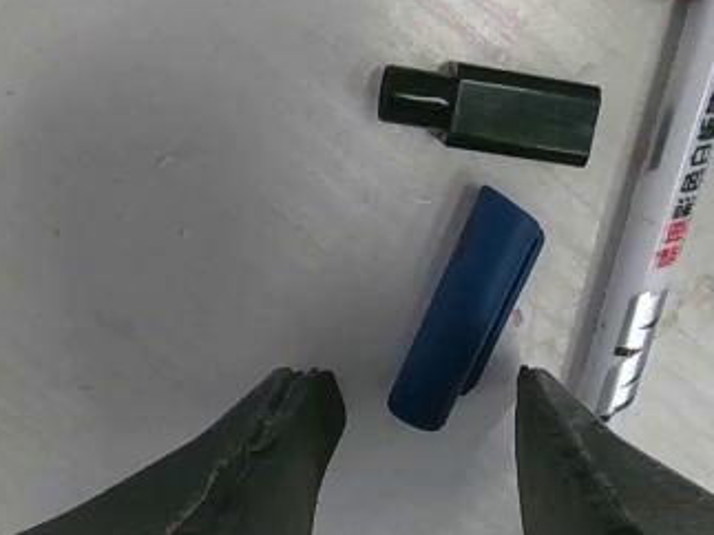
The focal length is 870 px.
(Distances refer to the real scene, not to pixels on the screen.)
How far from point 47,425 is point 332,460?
5.0cm

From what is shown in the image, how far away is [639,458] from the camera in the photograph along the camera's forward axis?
0.10m

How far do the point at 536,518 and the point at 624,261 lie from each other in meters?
0.05

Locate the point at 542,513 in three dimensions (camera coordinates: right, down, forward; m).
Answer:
(0.024, 0.032, 0.111)

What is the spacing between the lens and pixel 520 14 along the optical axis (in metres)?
0.14

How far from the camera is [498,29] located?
0.14 metres

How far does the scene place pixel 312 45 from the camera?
138mm

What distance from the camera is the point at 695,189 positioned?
5.42 inches

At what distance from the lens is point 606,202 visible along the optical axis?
0.15m

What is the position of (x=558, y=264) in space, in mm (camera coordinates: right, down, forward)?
(35, -1, 149)

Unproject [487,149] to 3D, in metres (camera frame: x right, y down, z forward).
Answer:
(0.020, -0.018, 0.134)

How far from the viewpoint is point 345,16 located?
0.14 metres

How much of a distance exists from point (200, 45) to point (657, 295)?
84 mm

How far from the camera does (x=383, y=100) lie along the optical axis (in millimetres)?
132

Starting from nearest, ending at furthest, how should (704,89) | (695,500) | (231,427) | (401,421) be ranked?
(695,500), (231,427), (704,89), (401,421)

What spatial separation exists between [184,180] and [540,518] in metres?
0.08

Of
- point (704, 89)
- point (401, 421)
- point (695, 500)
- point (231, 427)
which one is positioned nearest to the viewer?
point (695, 500)

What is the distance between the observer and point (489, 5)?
13.7cm

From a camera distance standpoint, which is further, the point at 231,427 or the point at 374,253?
the point at 374,253

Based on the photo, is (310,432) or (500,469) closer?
(310,432)

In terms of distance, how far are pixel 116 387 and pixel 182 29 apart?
0.06 meters

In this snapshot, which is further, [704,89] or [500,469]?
[500,469]

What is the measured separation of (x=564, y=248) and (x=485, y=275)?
16mm
